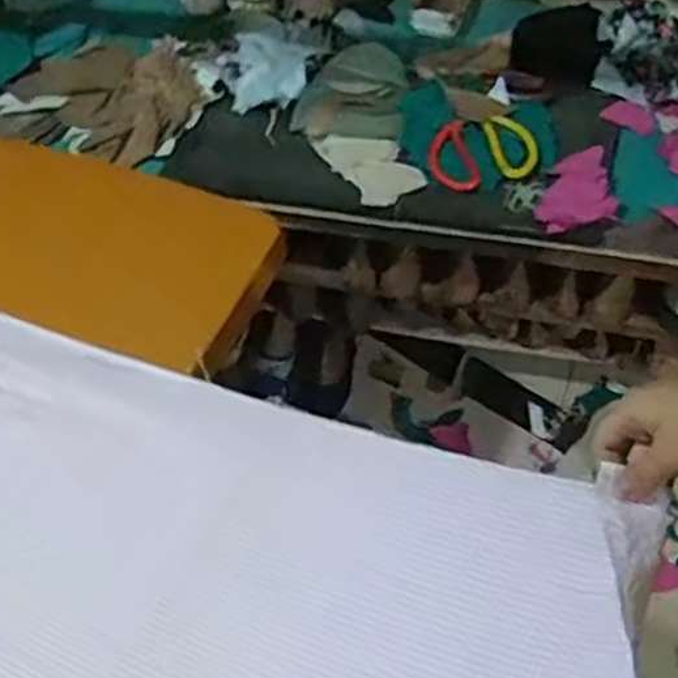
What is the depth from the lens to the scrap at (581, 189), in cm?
102.1
